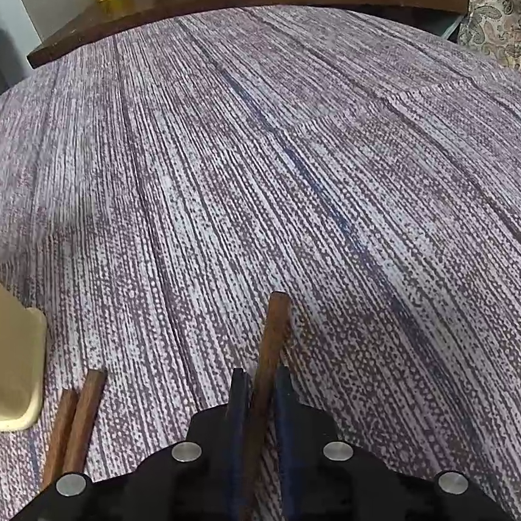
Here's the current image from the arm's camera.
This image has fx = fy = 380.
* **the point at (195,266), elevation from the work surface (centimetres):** 0.0
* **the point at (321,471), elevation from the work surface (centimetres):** 4.3
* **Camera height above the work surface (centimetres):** 13.0
